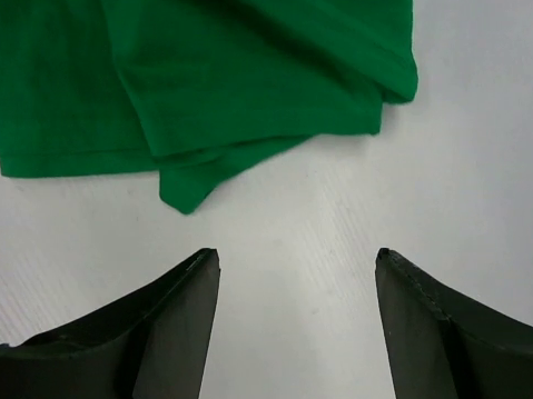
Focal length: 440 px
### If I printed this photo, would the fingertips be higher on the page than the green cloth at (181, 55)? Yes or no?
no

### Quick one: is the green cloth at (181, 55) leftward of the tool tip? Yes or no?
yes

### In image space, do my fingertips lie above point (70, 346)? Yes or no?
yes

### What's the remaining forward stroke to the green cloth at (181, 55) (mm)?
123 mm

